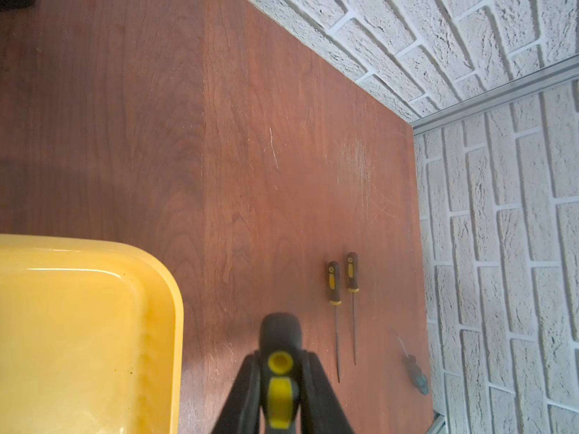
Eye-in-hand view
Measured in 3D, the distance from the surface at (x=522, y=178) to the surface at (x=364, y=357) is 509 millimeters.
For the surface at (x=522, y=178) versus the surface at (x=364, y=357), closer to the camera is the surface at (x=364, y=357).
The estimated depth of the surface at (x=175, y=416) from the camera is 161 millimeters.
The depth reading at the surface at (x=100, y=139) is 203 millimeters.
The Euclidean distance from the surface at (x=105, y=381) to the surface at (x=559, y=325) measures 758 millimeters.
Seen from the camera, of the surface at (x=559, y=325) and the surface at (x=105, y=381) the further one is the surface at (x=559, y=325).
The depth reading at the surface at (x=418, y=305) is 601 millimeters.
